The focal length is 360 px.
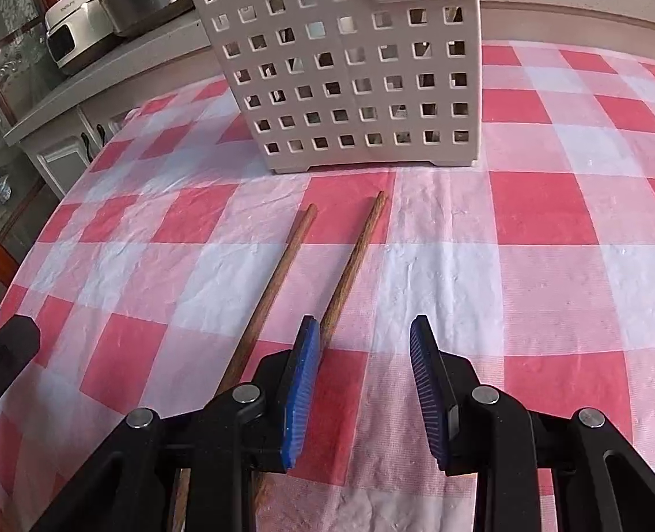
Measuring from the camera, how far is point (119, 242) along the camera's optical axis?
9.74 inches

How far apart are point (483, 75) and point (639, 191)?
0.591 feet

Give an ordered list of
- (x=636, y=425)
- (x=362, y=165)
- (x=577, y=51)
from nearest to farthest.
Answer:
(x=636, y=425) < (x=362, y=165) < (x=577, y=51)

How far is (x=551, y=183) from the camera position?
0.171 metres

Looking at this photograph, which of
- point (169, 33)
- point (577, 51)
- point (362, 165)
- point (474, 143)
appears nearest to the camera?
point (474, 143)

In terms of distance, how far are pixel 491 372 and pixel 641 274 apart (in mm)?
94

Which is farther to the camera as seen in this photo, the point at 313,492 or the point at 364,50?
the point at 364,50

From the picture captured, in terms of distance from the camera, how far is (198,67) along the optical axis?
0.428m

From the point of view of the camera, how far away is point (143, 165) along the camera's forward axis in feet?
1.055

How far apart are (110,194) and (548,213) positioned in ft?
1.211

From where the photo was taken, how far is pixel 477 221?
170 mm

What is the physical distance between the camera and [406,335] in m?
0.145

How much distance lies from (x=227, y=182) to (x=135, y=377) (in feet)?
0.498

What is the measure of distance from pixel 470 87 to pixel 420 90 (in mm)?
26

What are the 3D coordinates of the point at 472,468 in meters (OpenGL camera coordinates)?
(0.031, -0.046, -0.065)

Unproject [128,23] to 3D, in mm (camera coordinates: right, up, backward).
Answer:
(-449, 505, -545)

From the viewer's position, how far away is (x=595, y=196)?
0.157 metres

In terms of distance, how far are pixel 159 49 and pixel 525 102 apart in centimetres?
46.5

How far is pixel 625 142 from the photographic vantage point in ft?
0.569

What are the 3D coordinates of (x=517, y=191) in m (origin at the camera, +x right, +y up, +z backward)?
(0.105, 0.041, -0.175)

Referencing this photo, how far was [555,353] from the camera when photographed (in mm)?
119

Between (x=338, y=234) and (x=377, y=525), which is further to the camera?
(x=338, y=234)

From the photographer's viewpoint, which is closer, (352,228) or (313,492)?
(313,492)
